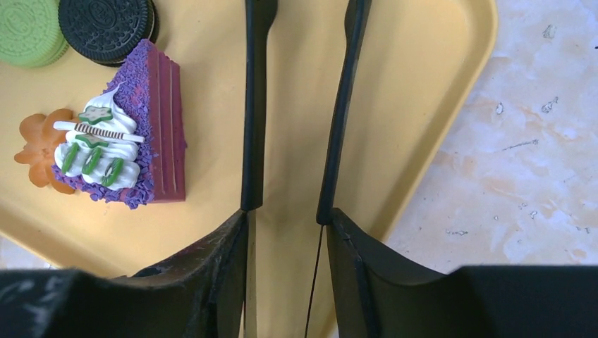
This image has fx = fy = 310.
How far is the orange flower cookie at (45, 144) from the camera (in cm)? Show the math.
Actual span ≈ 3.5 cm
Opposite edges: (43, 186), (47, 116)
Span in pixels = √((47 − 43)² + (186 − 116)²) = 70 px
Distance = focal length × actual span ÷ span in pixels = 310 × 3.5 ÷ 70 = 15.5 cm
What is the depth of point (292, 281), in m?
0.157
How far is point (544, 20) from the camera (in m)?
0.157
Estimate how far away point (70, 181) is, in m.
0.130
